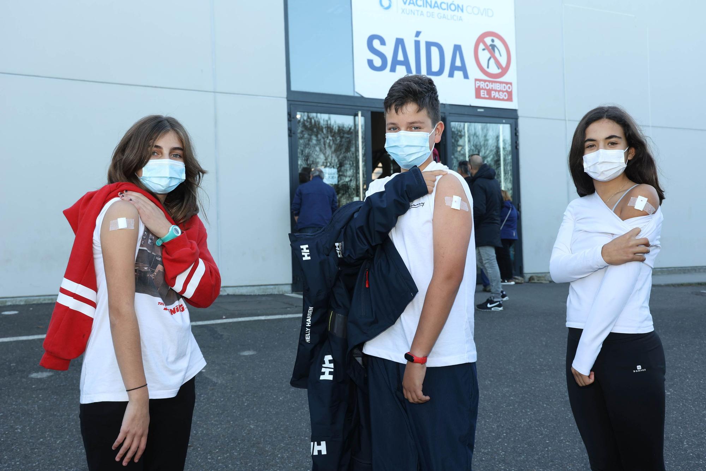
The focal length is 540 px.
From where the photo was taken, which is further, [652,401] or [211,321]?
[211,321]

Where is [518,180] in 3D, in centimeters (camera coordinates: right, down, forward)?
(340, -112, 1104)

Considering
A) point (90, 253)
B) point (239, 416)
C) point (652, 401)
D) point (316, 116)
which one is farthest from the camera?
point (316, 116)

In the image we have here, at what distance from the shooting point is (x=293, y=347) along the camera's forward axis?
5.27 m

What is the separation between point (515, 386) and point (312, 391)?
9.23 feet

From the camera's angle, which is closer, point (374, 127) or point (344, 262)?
point (344, 262)

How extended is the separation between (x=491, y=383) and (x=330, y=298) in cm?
282

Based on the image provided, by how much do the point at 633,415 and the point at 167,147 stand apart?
6.34 feet

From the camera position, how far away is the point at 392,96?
2059 mm

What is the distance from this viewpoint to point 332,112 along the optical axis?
31.1 feet

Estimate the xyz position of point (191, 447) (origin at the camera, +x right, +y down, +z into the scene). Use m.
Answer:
(-0.96, 1.26, 3.19)

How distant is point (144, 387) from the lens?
1630mm

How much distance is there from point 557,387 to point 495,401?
63 cm

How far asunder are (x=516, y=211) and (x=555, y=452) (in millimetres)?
7855

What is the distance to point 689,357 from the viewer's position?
16.8 ft

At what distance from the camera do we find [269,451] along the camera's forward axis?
3146 mm

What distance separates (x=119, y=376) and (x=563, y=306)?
23.3ft

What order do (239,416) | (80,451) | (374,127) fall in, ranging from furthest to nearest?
(374,127) → (239,416) → (80,451)

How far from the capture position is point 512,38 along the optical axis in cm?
1093

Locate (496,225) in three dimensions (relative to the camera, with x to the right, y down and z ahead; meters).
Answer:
(2.05, -0.15, 7.70)

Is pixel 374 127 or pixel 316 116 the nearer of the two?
pixel 316 116

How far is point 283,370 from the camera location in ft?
15.0

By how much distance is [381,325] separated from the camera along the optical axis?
1.84m
